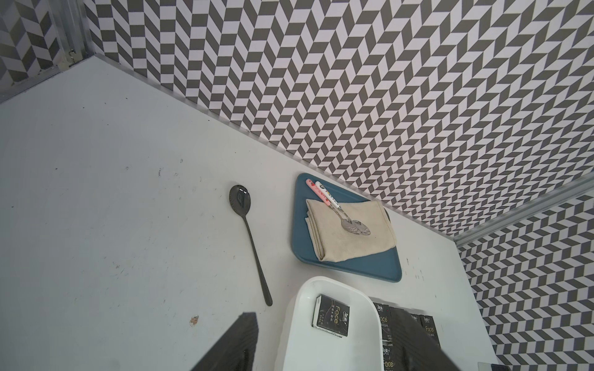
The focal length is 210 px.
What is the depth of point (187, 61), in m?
0.416
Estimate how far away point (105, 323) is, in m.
0.240
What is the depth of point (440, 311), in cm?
56.3
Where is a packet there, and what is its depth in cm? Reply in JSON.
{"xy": [331, 316], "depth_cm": 36.0}
